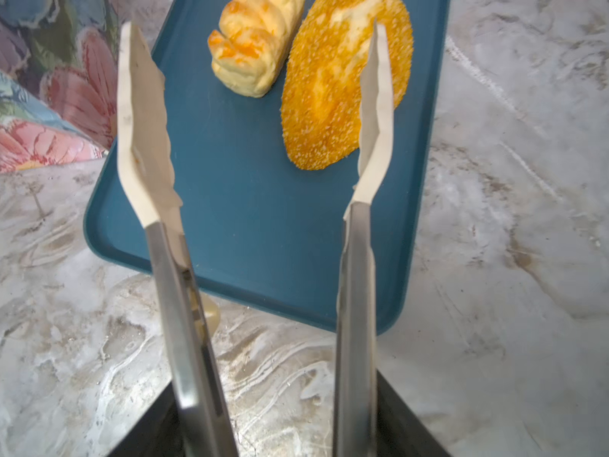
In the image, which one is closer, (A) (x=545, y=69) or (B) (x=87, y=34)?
(B) (x=87, y=34)

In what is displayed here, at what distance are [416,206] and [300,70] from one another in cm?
13.8

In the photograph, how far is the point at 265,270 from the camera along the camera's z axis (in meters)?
0.209

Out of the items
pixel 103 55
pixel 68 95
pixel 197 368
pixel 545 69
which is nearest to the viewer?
pixel 197 368

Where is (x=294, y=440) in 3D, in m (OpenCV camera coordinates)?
(-0.008, 0.146, 0.190)

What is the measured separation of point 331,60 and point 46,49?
0.198 m

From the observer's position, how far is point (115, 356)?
19.1 cm

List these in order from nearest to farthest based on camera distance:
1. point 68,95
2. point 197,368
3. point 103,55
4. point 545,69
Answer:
1. point 197,368
2. point 68,95
3. point 103,55
4. point 545,69

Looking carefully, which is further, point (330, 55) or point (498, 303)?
point (498, 303)

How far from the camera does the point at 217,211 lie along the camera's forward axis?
0.710ft

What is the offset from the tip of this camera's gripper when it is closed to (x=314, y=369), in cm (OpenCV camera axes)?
(1.8, 5.2, 10.7)

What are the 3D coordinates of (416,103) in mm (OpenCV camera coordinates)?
(103, -110, 251)

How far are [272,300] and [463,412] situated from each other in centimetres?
15.9

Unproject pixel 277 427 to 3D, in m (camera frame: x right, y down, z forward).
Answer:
(-0.021, 0.139, 0.190)

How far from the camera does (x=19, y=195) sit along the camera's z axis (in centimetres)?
21.1

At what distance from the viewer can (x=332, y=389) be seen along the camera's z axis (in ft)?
0.653

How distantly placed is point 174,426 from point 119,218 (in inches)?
8.19

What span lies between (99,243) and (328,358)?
210 millimetres

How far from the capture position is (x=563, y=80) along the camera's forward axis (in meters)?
0.271

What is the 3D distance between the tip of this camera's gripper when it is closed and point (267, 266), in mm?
120

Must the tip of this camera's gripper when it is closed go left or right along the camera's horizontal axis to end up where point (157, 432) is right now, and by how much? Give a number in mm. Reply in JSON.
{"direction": "left", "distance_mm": 22}

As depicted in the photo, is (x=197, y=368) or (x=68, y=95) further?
(x=68, y=95)

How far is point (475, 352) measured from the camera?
0.213 m

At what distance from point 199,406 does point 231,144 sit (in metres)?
0.207

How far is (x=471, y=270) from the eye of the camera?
8.91 inches

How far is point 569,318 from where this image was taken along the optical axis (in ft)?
0.733

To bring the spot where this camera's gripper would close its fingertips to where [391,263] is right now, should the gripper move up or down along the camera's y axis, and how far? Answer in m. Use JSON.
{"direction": "up", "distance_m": 0.023}
